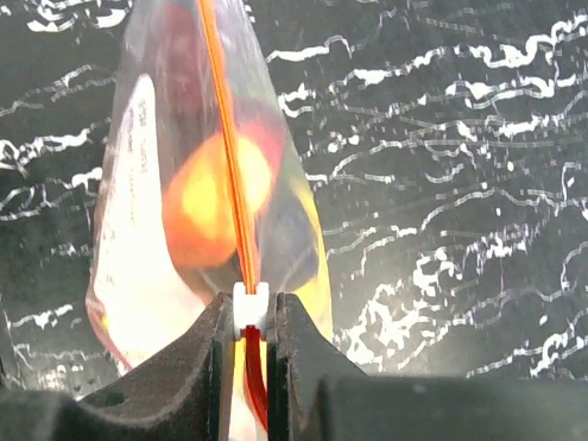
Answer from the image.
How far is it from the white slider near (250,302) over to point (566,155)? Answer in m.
about 0.469m

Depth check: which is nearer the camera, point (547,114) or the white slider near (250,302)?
the white slider near (250,302)

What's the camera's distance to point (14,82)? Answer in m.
about 0.404m

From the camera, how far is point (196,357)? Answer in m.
about 0.091m

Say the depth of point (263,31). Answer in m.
about 0.467m

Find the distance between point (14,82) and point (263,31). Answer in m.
about 0.211m

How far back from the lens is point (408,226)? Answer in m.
about 0.445m

